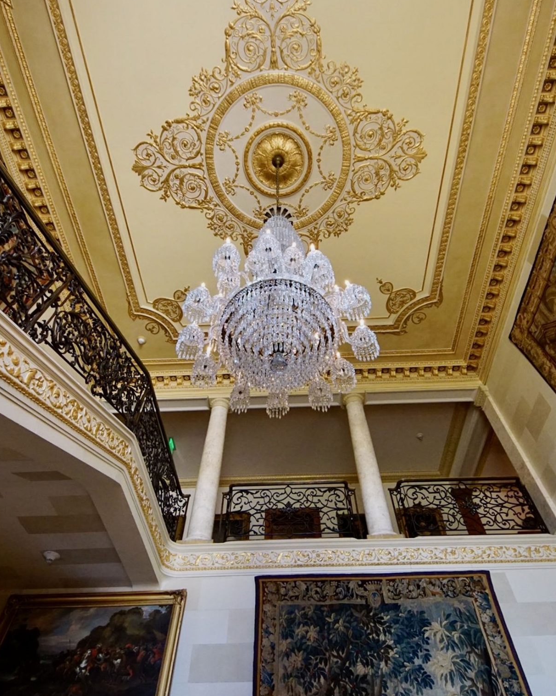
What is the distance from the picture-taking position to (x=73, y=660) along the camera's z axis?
3.34m

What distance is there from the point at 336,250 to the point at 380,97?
187 centimetres

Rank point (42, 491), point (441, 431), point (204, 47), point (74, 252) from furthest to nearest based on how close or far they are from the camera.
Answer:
point (441, 431), point (74, 252), point (204, 47), point (42, 491)

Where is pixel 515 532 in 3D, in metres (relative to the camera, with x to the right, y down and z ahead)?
(2.96, 2.29, 5.17)

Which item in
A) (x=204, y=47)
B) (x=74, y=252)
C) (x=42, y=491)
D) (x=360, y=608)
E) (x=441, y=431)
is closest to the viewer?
(x=42, y=491)

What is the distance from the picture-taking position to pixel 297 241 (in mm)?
4105

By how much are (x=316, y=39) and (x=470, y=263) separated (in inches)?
131

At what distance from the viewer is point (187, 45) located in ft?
14.2

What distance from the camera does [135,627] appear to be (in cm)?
350

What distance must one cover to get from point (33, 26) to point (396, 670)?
6.68m

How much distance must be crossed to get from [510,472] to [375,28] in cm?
677

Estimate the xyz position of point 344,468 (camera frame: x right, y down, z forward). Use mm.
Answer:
(1239, 2232, 7677)

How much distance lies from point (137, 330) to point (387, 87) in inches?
183

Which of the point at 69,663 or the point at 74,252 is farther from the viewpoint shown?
the point at 74,252

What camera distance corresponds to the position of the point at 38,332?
2.47 meters

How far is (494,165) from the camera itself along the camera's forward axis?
15.9 feet

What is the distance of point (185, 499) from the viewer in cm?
620

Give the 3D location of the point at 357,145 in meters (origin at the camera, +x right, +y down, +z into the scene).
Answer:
(0.96, -2.43, 4.95)

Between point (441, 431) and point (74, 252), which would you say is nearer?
point (74, 252)

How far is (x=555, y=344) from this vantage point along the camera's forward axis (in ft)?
15.0

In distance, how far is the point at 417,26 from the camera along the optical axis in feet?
13.8

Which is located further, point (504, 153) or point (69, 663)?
point (504, 153)

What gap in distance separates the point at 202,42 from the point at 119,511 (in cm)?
460
